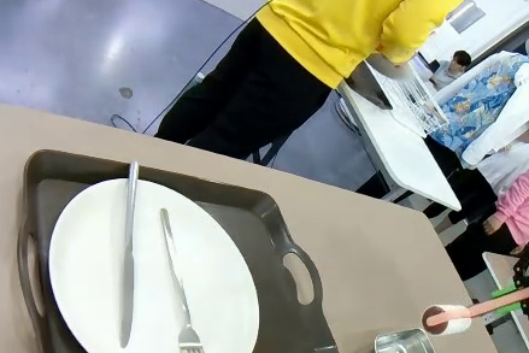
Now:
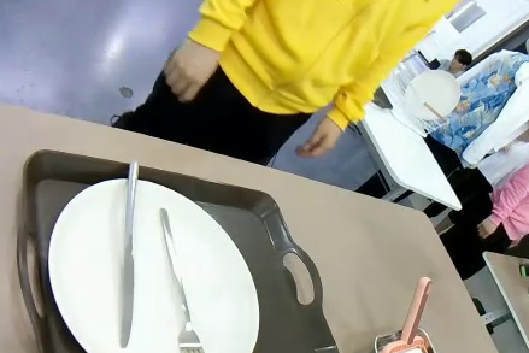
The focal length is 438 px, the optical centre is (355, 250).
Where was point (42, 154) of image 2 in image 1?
[43, 154]
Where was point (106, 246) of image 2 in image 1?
[106, 245]
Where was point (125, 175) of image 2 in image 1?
[126, 175]
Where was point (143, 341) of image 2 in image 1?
[144, 341]
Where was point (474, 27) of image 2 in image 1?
[473, 28]
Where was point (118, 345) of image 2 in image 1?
[118, 344]
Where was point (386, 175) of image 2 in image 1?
[385, 175]
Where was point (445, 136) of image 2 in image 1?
[444, 137]
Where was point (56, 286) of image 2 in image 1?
[56, 285]
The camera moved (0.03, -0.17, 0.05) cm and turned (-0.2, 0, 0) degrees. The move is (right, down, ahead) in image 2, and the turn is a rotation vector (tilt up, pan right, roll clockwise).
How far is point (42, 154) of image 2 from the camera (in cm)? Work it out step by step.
Match in image 1: (43, 154)
Lens distortion: too large to triangulate
Depth ≈ 37.3 cm
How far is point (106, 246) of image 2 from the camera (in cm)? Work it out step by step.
Match in image 1: (106, 245)
Lens distortion: too large to triangulate
Depth ≈ 40.5 cm
